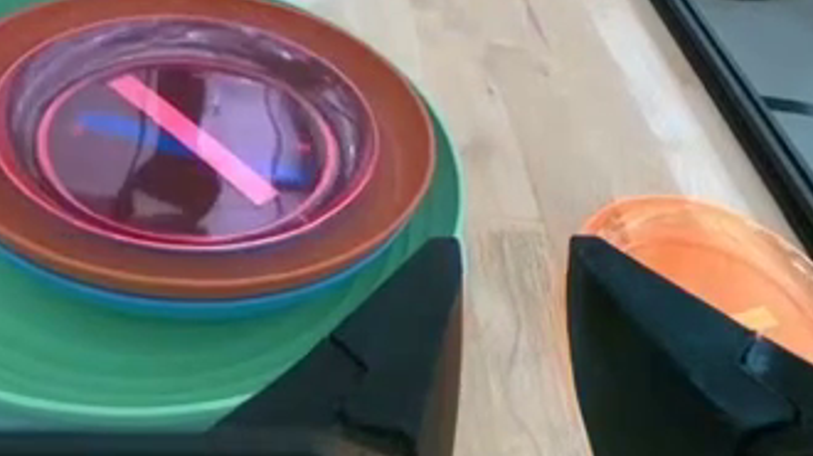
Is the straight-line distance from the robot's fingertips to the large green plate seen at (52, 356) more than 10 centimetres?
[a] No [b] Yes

b

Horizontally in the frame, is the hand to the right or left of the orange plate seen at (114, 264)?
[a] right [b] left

a

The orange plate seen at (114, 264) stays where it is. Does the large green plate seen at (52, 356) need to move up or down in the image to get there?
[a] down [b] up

b

